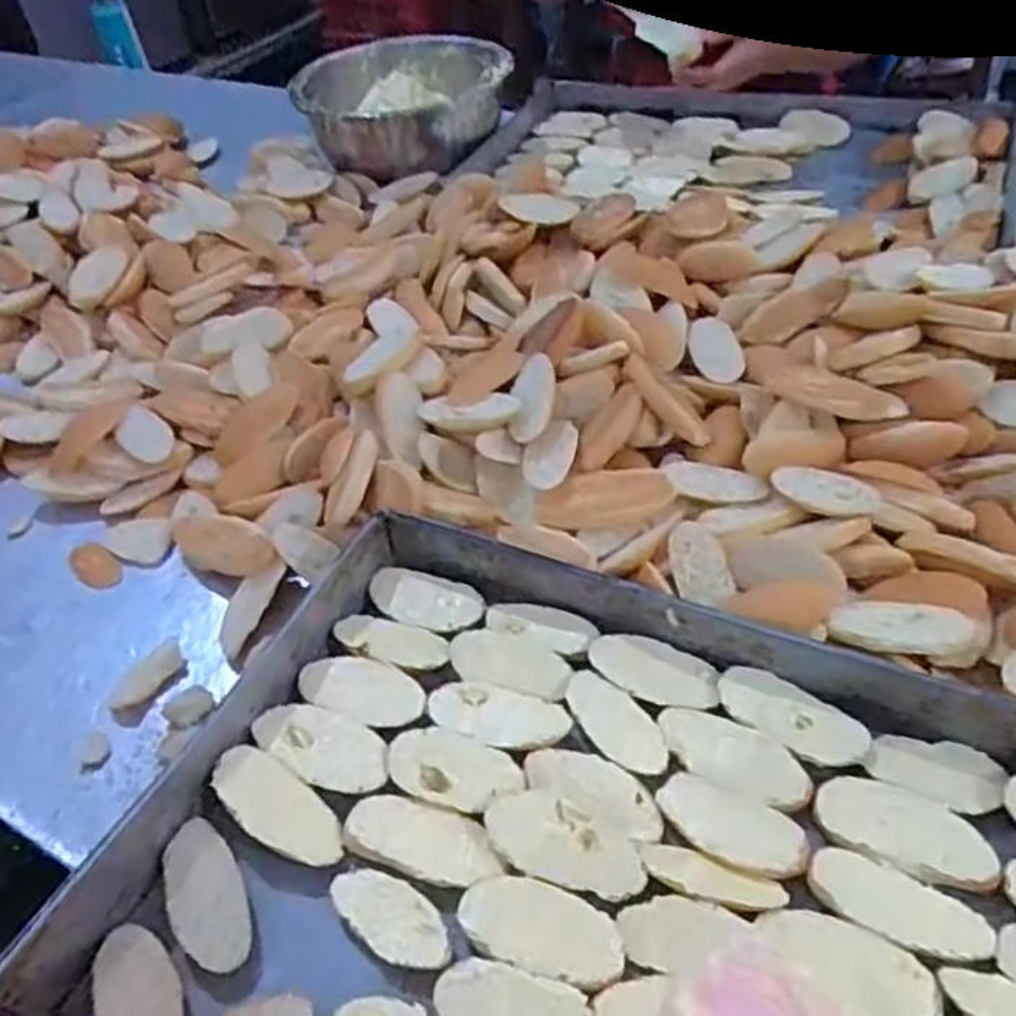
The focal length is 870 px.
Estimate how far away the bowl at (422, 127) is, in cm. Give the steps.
Edge pixels: (288, 95), (515, 66)
Physical size ≈ 31.9 cm
Size in pixels = √((515 - 288)² + (95 - 66)²) = 229 px
Depth = focal length × physical size / size in pixels = 870 × 31.9 / 229 = 121.2 cm
